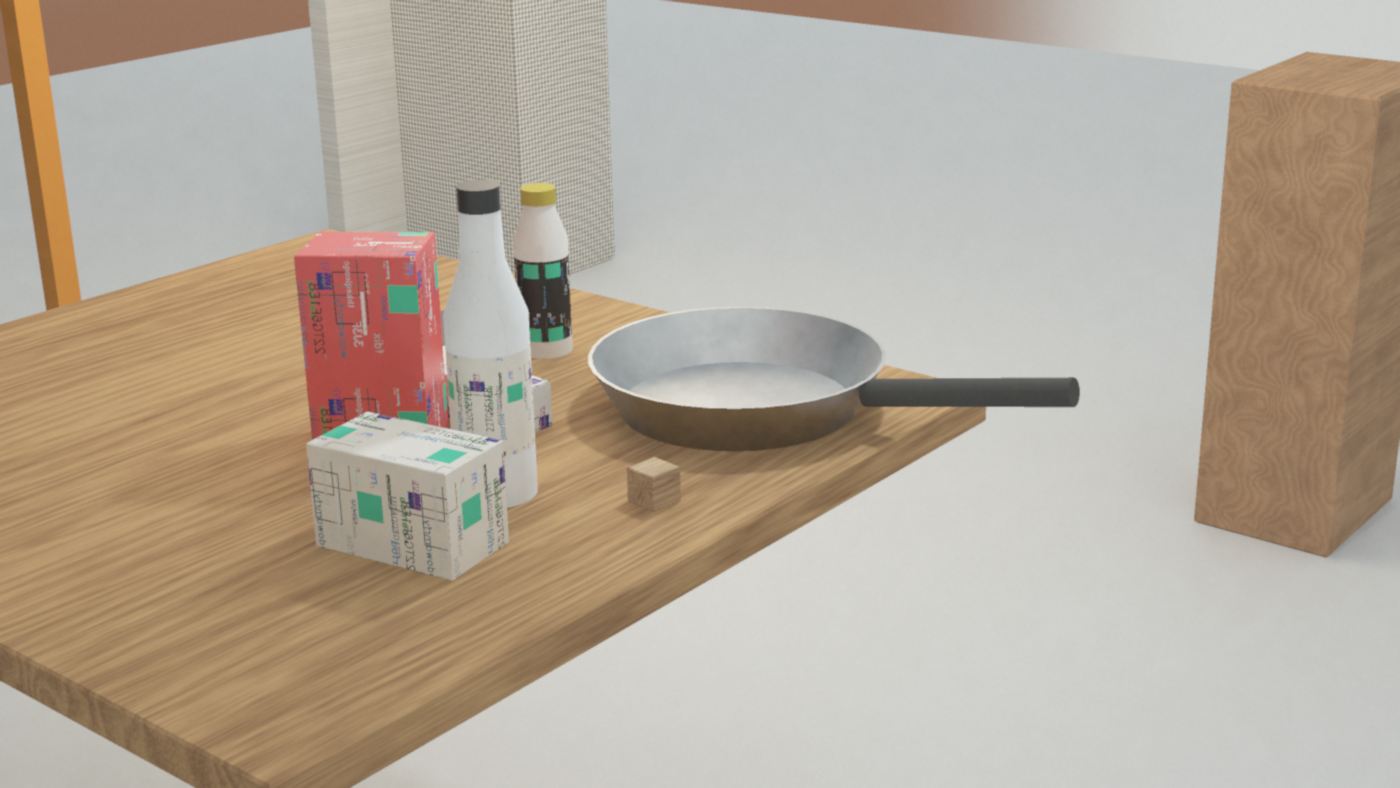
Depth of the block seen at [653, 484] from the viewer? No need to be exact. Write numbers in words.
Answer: One hundred thirty-two centimetres
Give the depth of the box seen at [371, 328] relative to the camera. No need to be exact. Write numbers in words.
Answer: One hundred thirty-nine centimetres
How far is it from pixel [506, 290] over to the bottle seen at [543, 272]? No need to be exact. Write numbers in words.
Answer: Thirty-one centimetres
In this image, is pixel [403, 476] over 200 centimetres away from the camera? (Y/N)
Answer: N
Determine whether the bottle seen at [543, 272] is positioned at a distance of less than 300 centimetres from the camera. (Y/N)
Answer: Y
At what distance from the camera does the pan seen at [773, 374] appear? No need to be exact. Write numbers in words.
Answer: One hundred fifty-eight centimetres
